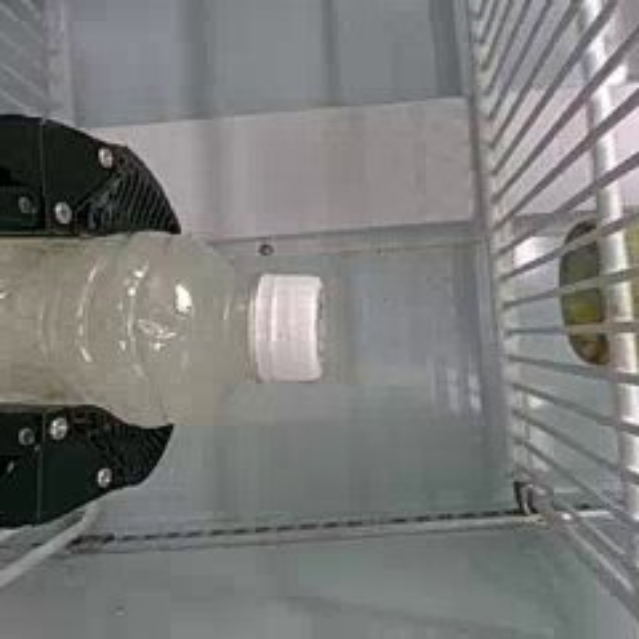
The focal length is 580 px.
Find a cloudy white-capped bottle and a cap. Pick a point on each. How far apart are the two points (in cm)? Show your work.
Cloudy white-capped bottle: at (94, 320), depth ≈ 13.9 cm
Cap: at (288, 328), depth ≈ 15.2 cm
Difference in the image plane ≈ 4.5 cm
Depth difference = 15.2 - 13.9 = 1.3 cm
Distance = √(difference in the image plane² + depth difference²) = √(4.5² + 1.3²) = 4.7 cm
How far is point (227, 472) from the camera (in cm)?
40.2
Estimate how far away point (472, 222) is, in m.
0.39
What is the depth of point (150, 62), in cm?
41.2
